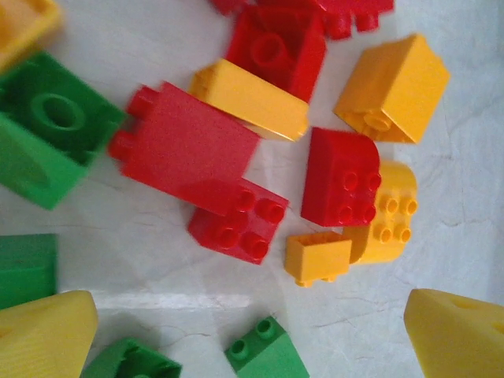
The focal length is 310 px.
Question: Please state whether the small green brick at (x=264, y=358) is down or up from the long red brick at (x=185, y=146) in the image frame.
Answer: Down.

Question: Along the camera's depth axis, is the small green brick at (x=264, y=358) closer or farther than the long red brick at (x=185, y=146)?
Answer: Farther.

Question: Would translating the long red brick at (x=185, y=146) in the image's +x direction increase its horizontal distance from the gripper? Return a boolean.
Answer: False

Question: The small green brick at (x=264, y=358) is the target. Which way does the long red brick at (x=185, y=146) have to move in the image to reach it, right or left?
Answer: Right.

